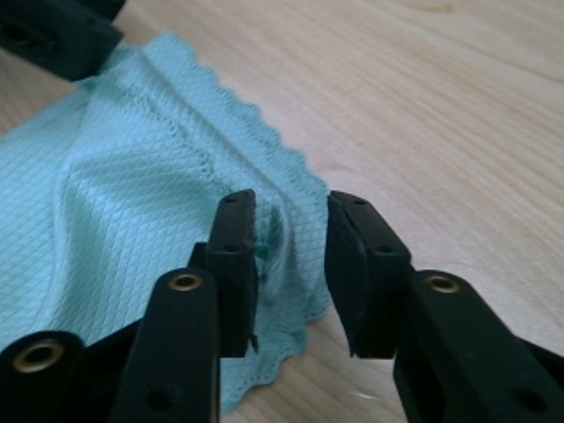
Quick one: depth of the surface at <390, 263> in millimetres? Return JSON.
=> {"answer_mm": 72}
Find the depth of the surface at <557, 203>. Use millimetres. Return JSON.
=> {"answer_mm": 140}
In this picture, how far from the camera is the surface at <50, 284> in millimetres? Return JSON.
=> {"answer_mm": 96}
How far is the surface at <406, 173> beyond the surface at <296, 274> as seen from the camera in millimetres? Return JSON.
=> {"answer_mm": 32}
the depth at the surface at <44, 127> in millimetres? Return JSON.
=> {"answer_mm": 125}
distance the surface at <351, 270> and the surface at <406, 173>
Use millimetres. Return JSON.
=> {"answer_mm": 76}
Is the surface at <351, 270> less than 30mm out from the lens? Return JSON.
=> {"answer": false}
